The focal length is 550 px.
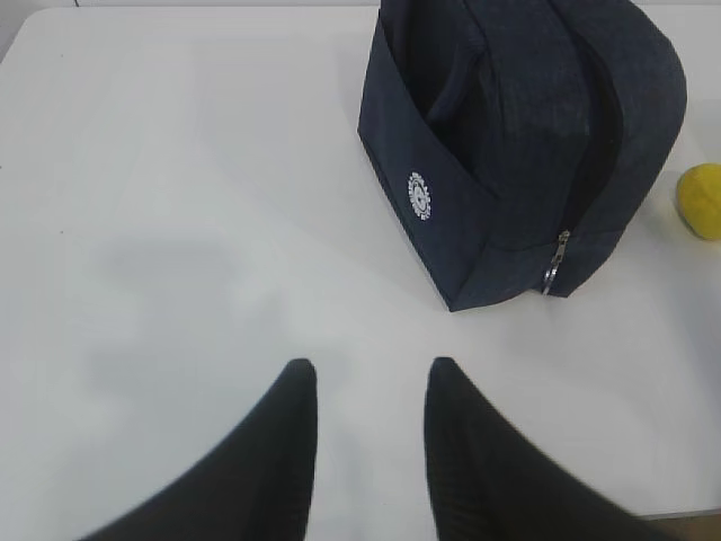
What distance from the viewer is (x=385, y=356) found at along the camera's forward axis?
351 mm

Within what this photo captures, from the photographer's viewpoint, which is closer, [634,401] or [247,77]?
[634,401]

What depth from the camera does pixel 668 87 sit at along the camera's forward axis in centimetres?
27.2

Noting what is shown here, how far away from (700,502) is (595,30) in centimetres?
26.3

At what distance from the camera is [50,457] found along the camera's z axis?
29.8 centimetres

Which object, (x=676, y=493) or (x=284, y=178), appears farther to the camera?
(x=284, y=178)

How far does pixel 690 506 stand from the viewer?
0.310 m

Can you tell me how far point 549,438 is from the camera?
328 mm

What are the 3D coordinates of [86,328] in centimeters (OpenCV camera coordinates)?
(-17.2, 4.6, 34.6)

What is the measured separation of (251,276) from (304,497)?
288mm

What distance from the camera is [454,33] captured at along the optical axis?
0.287m

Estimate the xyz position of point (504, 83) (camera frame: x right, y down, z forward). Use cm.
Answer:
(6.5, -7.9, 25.7)

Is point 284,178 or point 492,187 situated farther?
point 284,178

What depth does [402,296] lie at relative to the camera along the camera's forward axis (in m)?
0.381

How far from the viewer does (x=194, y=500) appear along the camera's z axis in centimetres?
6.8

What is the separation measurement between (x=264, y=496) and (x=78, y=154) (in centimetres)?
43.9

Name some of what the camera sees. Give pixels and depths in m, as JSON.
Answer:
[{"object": "lunch bag", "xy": [518, 135], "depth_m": 0.259}, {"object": "lemon", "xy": [701, 202], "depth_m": 0.408}]

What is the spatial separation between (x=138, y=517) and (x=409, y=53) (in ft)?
1.089
